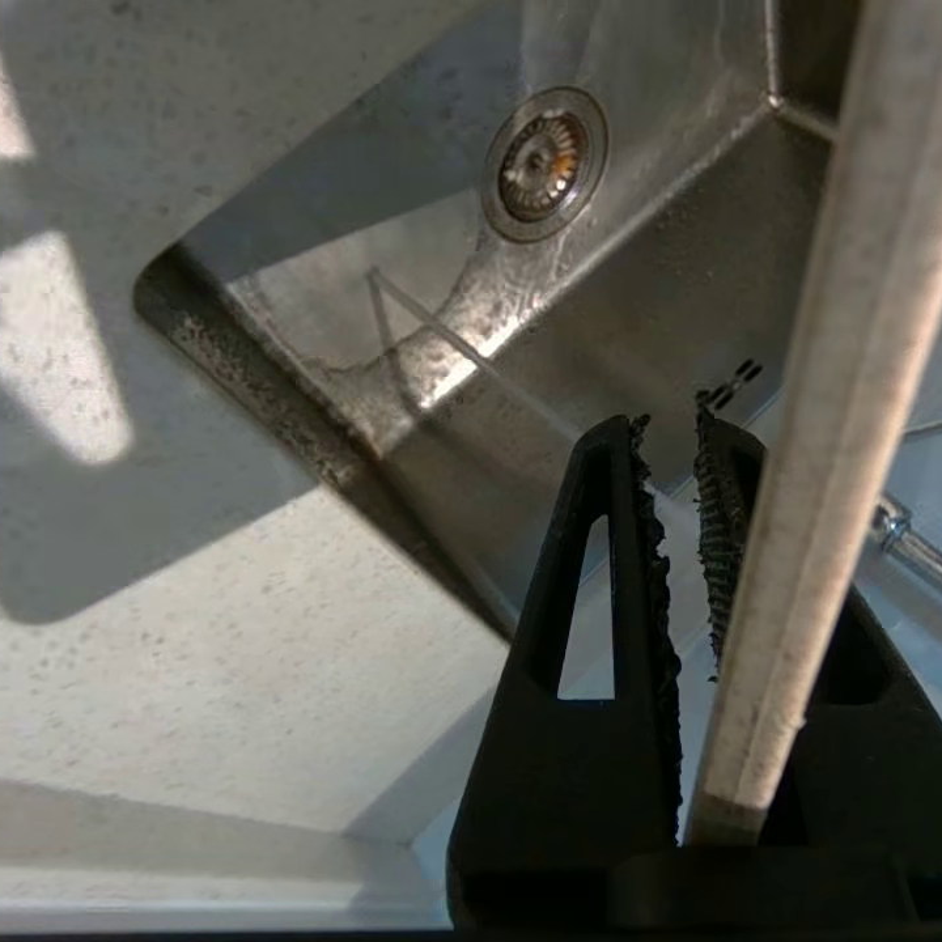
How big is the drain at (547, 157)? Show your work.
Real span: about 11.3 cm
Edge pixels: (504, 234), (584, 93)
Apparent span = sqrt((584 - 504)^2 + (234 - 93)^2) = 162 px
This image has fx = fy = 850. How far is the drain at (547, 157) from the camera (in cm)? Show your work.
Depth = focal length * real span / apparent span = 850 * 11.3 / 162 = 59.3 cm
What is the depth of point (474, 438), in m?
0.658
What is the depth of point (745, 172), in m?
0.715
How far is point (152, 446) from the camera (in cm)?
26.5
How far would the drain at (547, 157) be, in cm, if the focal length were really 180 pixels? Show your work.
Depth = focal length * real span / apparent span = 180 * 11.3 / 162 = 12.6 cm
